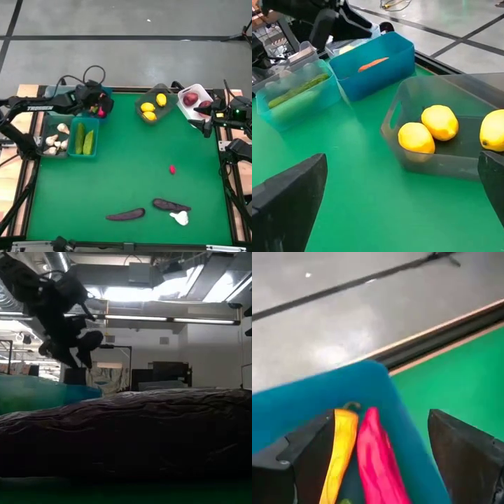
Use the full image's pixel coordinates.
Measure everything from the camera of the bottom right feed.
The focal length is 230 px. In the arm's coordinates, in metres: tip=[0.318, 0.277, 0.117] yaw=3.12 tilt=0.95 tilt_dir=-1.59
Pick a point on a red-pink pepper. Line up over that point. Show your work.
Red-pink pepper: at (376, 455)
Going straight down, the gripper lands at: (375, 465)
Error right in the picture ≈ 0.001 m
Error up in the picture ≈ 0.008 m
Picture right, in the arm's axes = (cos(yaw), sin(yaw)) = (cos(3.12), sin(3.12)) = (-1.000, 0.022)
Picture up, in the arm's axes = (-sin(yaw), cos(yaw)) = (-0.022, -1.000)
Move = error right × picture right + error up × picture up = 0.001 × (-1.000, 0.022) + 0.008 × (-0.022, -1.000) = (-0.001, -0.008) m
Target = tip + move = (0.318, 0.277) + (-0.001, -0.008) = (0.317, 0.269) m
Distance to move = √((-0.001)² + (-0.008)²) = 0.008 m
Lined up already (within 0.02 m)? 0.008 < 0.02, so yes
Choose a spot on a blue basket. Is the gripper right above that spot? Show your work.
Blue basket: at (276, 409)
Going straight down, the gripper lands at: (375, 465)
Error right in the picture ≈ -0.095 m
Error up in the picture ≈ 0.055 m
Picture right, in the arm's axes = (cos(yaw), sin(yaw)) = (cos(3.12), sin(3.12)) = (-1.000, 0.022)
Picture up, in the arm's axes = (-sin(yaw), cos(yaw)) = (-0.022, -1.000)
Move = error right × picture right + error up × picture up = -0.095 × (-1.000, 0.022) + 0.055 × (-0.022, -1.000) = (0.094, -0.057) m
Target = tip + move = (0.318, 0.277) + (0.094, -0.057) = (0.412, 0.220) m
Distance to move = √(0.094² + (-0.057)²) = 0.110 m
Lined up (within 0.02 m)? 0.110 ≥ 0.02, so no
